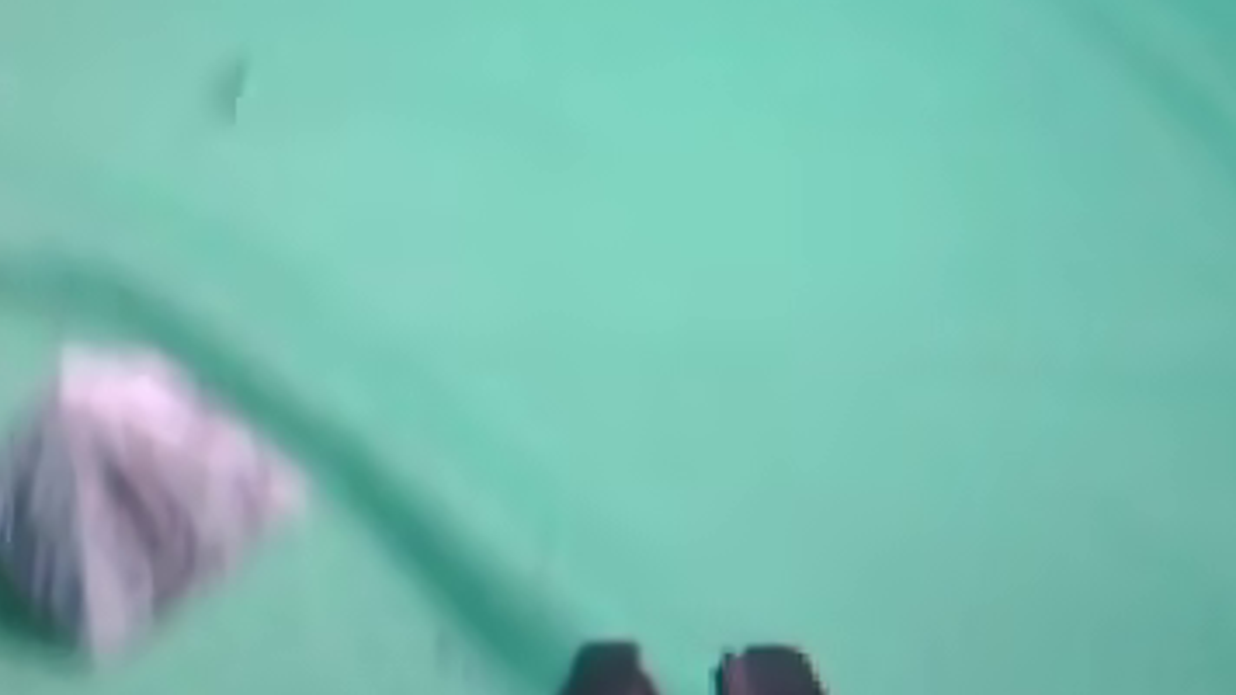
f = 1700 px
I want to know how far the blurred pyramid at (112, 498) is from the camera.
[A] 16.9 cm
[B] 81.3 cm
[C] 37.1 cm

C

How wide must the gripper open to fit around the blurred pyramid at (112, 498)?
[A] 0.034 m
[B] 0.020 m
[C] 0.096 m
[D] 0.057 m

D

